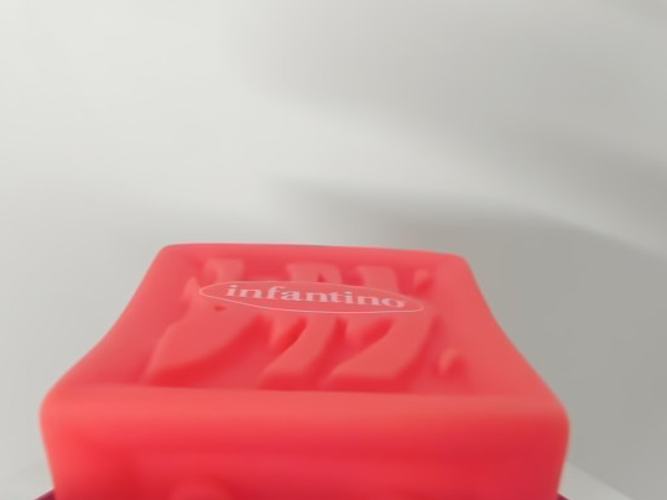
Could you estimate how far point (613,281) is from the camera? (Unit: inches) 7.5 in
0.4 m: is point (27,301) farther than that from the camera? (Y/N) N
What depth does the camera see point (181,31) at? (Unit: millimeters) 169 mm
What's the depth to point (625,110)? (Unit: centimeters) 17.6 cm
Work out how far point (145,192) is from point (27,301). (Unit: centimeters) 5.1 cm
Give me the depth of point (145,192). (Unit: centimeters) 18.1 cm
